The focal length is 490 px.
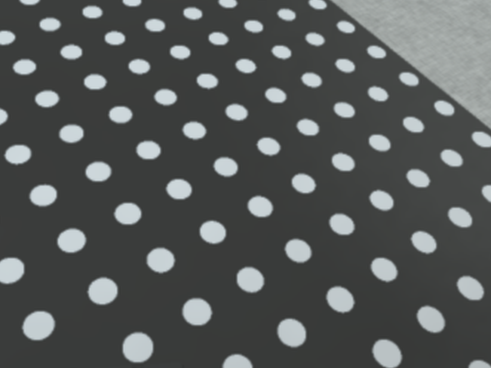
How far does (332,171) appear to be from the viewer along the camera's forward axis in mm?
255

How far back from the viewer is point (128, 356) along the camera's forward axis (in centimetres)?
17.8

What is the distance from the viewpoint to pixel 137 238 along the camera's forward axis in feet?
0.688

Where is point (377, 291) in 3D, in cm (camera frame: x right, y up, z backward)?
(5.7, -4.7, -21.7)

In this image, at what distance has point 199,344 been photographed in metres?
0.187

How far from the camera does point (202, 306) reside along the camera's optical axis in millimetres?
197

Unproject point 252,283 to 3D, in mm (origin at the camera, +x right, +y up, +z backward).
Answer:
(3, -42, -207)

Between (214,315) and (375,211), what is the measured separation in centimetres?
9.8

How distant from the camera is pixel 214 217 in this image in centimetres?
22.4

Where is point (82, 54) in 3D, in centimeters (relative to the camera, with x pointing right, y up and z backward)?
(-9.2, 7.3, -27.4)

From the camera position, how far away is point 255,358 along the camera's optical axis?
188 mm

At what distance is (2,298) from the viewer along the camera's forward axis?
18.2cm

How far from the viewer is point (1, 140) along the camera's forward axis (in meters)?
0.228
